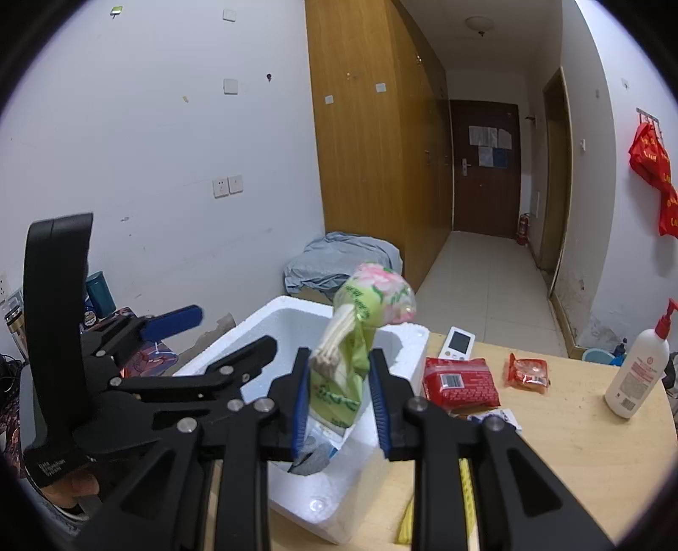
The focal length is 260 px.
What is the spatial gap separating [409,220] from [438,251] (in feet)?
4.292

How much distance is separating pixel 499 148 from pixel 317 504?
410.8 cm

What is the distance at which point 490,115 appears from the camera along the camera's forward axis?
260.9 centimetres

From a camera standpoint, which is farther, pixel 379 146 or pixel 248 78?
pixel 379 146

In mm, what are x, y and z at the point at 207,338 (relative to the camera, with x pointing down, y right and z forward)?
(241, -645, 1134)

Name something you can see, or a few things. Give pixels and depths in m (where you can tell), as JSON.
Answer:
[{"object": "screen", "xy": [458, 342], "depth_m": 0.402}, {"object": "small red packet", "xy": [528, 372], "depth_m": 0.306}, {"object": "large red packet", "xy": [459, 381], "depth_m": 0.285}, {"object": "white pump bottle", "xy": [638, 368]}]

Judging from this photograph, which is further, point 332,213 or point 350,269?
point 332,213

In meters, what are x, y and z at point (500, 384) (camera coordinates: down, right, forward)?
(0.148, 0.247, 0.324)

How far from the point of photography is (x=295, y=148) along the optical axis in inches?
55.51

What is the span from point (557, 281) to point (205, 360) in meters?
2.456

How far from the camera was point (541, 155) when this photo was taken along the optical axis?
6.732 feet

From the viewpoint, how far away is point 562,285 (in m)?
1.517

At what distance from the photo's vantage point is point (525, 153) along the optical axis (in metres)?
2.583

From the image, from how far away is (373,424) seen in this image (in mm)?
140

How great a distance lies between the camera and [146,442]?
2.48 inches

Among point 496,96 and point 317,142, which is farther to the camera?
point 496,96

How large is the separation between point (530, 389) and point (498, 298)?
6.279ft

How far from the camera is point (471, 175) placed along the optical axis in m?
3.193
